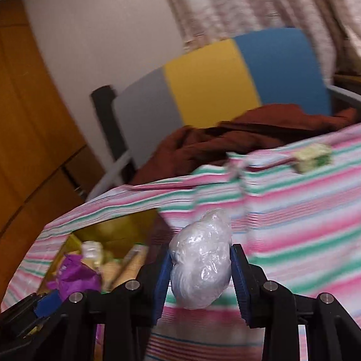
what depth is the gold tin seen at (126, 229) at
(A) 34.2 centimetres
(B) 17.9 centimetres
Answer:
(A) 34.2 centimetres
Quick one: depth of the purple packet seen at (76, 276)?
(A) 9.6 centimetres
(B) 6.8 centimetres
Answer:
(A) 9.6 centimetres
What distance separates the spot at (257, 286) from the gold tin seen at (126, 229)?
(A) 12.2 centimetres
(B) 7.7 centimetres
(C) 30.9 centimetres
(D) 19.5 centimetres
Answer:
(C) 30.9 centimetres
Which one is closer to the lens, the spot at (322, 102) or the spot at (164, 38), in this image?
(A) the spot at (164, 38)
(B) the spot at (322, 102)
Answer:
(B) the spot at (322, 102)
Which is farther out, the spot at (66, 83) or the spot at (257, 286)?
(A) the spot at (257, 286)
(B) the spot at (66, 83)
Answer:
(B) the spot at (66, 83)
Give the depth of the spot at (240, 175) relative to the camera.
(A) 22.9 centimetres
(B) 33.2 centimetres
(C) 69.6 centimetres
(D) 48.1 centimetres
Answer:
(B) 33.2 centimetres
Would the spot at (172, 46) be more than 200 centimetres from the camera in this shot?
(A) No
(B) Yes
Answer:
(A) No
